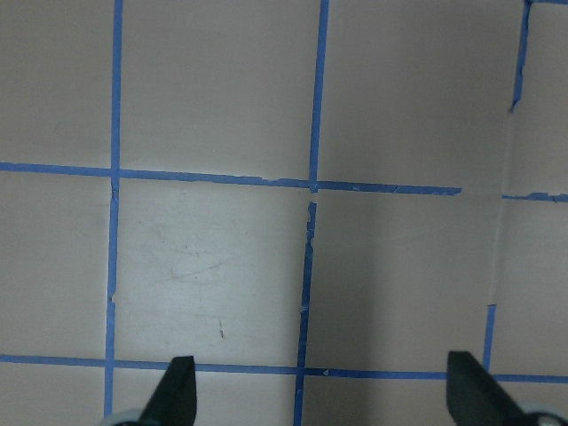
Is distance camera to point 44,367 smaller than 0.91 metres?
Yes
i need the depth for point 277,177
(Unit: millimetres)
~502 millimetres
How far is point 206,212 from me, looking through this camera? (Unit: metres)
~0.503 metres
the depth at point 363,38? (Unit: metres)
~0.489 metres
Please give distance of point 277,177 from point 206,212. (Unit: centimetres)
~9.7 centimetres
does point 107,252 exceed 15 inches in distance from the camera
Yes
